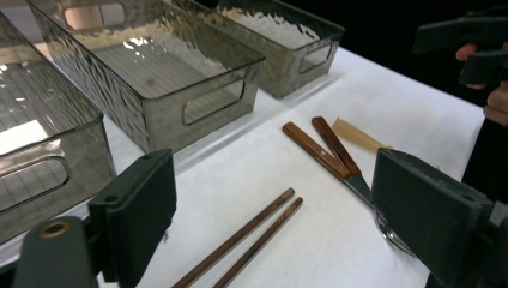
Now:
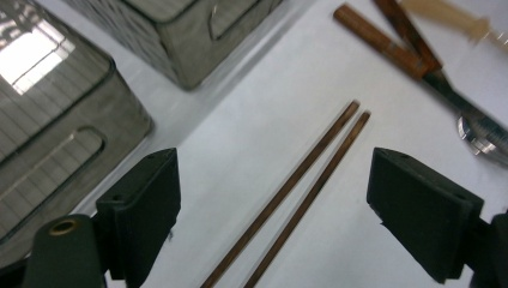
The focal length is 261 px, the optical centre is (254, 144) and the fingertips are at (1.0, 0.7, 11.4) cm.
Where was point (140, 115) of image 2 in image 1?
[108, 168]
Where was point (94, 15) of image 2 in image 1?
[100, 97]
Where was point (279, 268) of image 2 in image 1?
out of view
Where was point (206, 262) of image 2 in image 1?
out of view
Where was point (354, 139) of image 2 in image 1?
[287, 218]
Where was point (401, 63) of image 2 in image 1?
[329, 166]
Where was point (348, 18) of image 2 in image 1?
[292, 131]
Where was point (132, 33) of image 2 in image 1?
[124, 109]
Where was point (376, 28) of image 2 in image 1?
[312, 139]
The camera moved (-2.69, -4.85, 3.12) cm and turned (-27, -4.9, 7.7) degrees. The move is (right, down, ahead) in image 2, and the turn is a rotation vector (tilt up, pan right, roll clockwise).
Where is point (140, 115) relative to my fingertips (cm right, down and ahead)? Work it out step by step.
Match in image 1: (108, 168)
Lens distortion: small
Without the rotation = (108, 168) rotated by (27, 4.9, -7.7) degrees = (126, 61)
Disparity in y = 61 − 115 = -54 px
Pixels from centre = 61 − 144 = -83 px
Depth = (focal length × move down − pixels from centre × move ahead) ÷ disparity = (261 × (-4.85) − (-83) × 3.12) ÷ (-54) = (-1265.85 − (-258.96)) ÷ (-54) = -1006.89 ÷ (-54) = 18.6 cm
Right of the camera = (x − centre x) × depth ÷ focal length = (140 − 254) × 18.6 ÷ 261 = -8.1 cm
Down from the camera = (y − centre y) × depth ÷ focal length = (115 − 144) × 18.6 ÷ 261 = -2.1 cm
From the fingertips = (right, down, depth) − fingertips = (-8.1, -2.1, 18.6) − (1.0, 0.7, 11.4) = (-9.1, -2.8, 7.2) cm
Is that point where the fingertips would close? no
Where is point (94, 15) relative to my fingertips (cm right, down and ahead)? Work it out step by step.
Match in image 1: (100, 97)
Lens distortion: small
Without the rotation = (100, 97) rotated by (27, 4.9, -7.7) degrees = (87, -21)
Disparity in y = -21 − 15 = -36 px
Pixels from centre = -21 − 144 = -165 px
Depth = (focal length × move down − pixels from centre × move ahead) ÷ disparity = (261 × (-4.85) − (-165) × 3.12) ÷ (-36) = (-1265.85 − (-514.8)) ÷ (-36) = -751.05 ÷ (-36) = 20.9 cm
Right of the camera ≈ -12.9 cm
Down from the camera ≈ -10.4 cm
From the fingertips = (right, down, depth) − fingertips = (-12.9, -10.4, 20.9) − (1.0, 0.7, 11.4) = (-13.9, -11.1, 9.5) cm
Is that point where the fingertips would close? no
